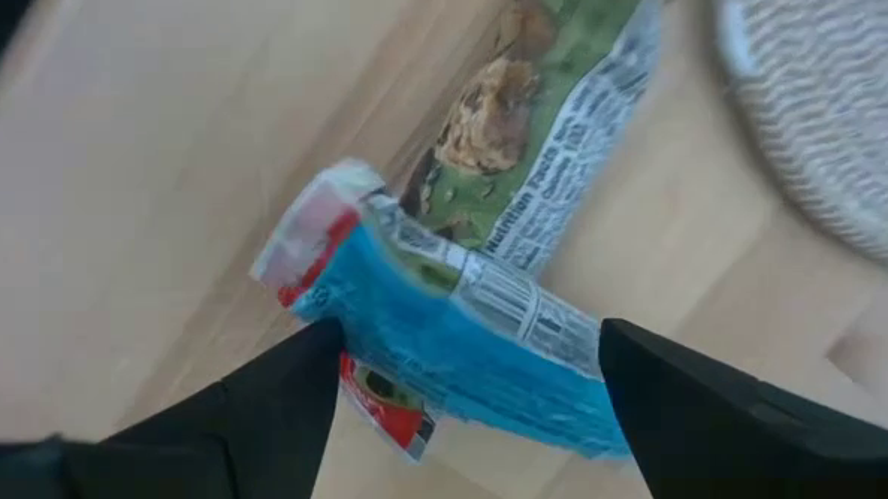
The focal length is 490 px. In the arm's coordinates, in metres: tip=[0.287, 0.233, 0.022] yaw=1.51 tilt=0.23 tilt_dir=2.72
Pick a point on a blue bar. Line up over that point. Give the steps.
Blue bar: pixel (465, 366)
Where the gripper would land: (465, 348)
Gap right in the image ≈ -0.002 m
Gap up in the image ≈ -0.001 m
Image right, in the arm's axes = (cos(yaw), sin(yaw)) = (cos(1.51), sin(1.51)) = (0.061, 0.998)
Image up, in the arm's axes = (-sin(yaw), cos(yaw)) = (-0.998, 0.061)
Move = gap right × image right + gap up × image up = -0.002 × (0.061, 0.998) + (-0.001) × (-0.998, 0.061) = (0.001, -0.002) m
Target = tip + move = (0.287, 0.233) + (0.001, -0.002) = (0.288, 0.231) m
Distance to move = √(0.001² + (-0.002)²) = 0.002 m
Lined up to begin with (within 0.02 m)? 0.002 < 0.02, so yes
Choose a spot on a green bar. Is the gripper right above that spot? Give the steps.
Green bar: pixel (537, 139)
Where the gripper would land: (465, 348)
Gap right in the image ≈ 0.018 m
Gap up in the image ≈ 0.047 m
Image right, in the arm's axes = (cos(yaw), sin(yaw)) = (cos(1.51), sin(1.51)) = (0.061, 0.998)
Image up, in the arm's axes = (-sin(yaw), cos(yaw)) = (-0.998, 0.061)
Move = gap right × image right + gap up × image up = 0.018 × (0.061, 0.998) + 0.047 × (-0.998, 0.061) = (-0.046, 0.021) m
Target = tip + move = (0.287, 0.233) + (-0.046, 0.021) = (0.241, 0.254) m
Distance to move = √((-0.046)² + 0.021²) = 0.051 m
Lined up (within 0.02 m)? 0.051 ≥ 0.02, so no
